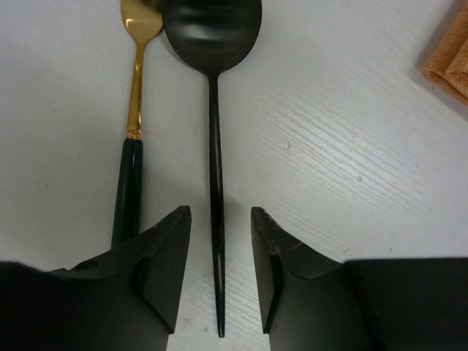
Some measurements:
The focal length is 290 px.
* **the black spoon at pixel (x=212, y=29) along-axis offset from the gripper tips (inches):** 2.6
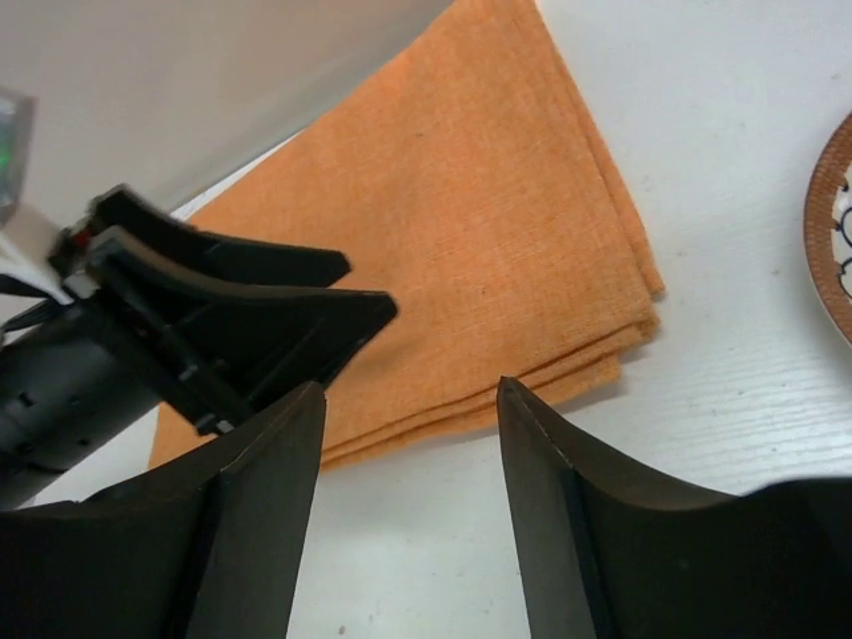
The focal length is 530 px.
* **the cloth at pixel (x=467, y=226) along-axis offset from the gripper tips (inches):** 8.5
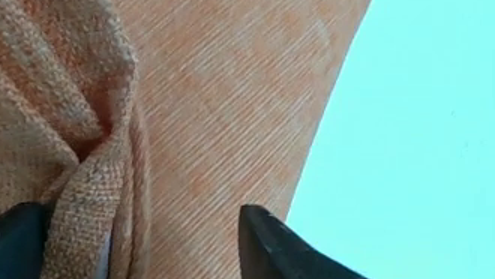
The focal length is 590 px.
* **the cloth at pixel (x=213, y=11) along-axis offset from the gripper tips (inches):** 3.5
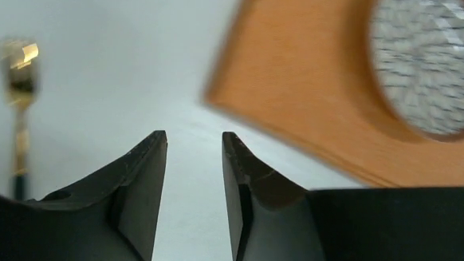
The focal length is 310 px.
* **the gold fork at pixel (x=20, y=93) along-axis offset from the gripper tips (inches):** 3.2
